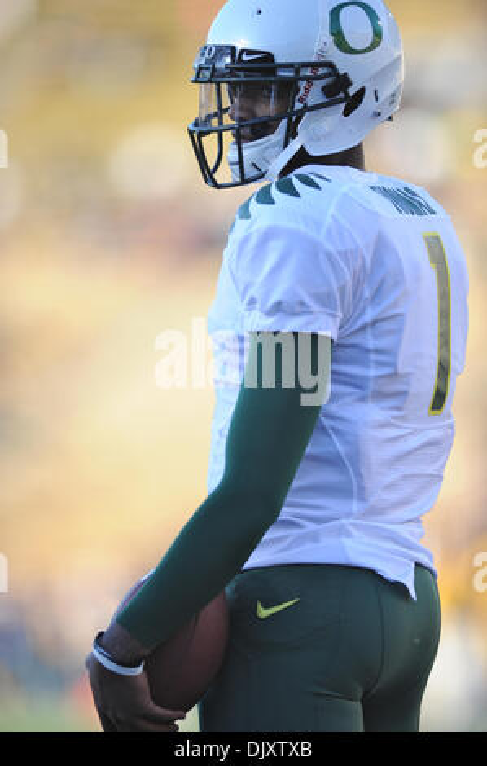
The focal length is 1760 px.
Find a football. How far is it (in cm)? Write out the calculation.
Location: (188, 655)
Opposite edges: (168, 708), (223, 590)
Size in the image = sqrt((223 - 168)^2 + (708 - 590)^2) = 130 px
Actual size ≈ 18.0 cm
Depth = focal length * actual size / size in the image = 1760 * 18.0 / 130 = 243.7 cm
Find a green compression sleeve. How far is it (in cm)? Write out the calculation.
Location: (238, 493)
Opposite edges: (150, 646), (320, 336)
Size in the image = sqrt((320 - 150)^2 + (646 - 336)^2) = 354 px
Actual size ≈ 47.0 cm
Depth = focal length * actual size / size in the image = 1760 * 47.0 / 354 = 233.7 cm
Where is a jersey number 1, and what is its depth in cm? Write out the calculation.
Location: (442, 321)
Opposite edges: (438, 235), (442, 411)
Size in the image = sqrt((442 - 438)^2 + (411 - 235)^2) = 176 px
Actual size ≈ 25.7 cm
Depth = focal length * actual size / size in the image = 1760 * 25.7 / 176 = 257.0 cm
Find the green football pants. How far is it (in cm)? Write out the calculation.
Location: (324, 652)
Opposite edges: (204, 696), (438, 629)
Size in the image = sqrt((438 - 204)^2 + (696 - 629)^2) = 243 px
Actual size ≈ 33.9 cm
Depth = focal length * actual size / size in the image = 1760 * 33.9 / 243 = 245.5 cm
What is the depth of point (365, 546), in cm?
245.9
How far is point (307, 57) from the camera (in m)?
2.69
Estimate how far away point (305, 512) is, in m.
2.46
